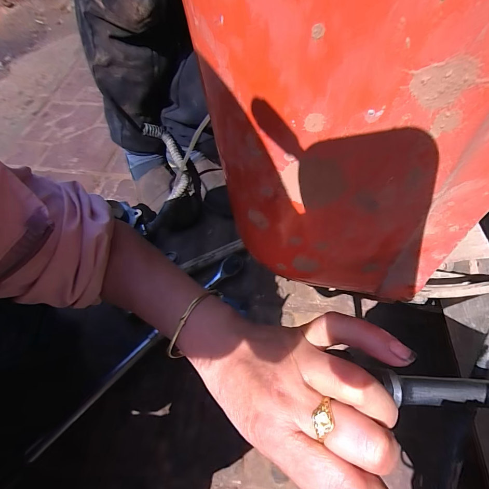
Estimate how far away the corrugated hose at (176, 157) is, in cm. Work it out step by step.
Edges: (147, 123), (172, 200)
Physical span ≈ 17.7 cm
Span in the image = √((172 - 147)² + (200 - 123)²) = 81 px
Focal length ≈ 290 px
Depth = focal length · physical span / span in the image = 290 · 17.7 / 81 = 63.4 cm
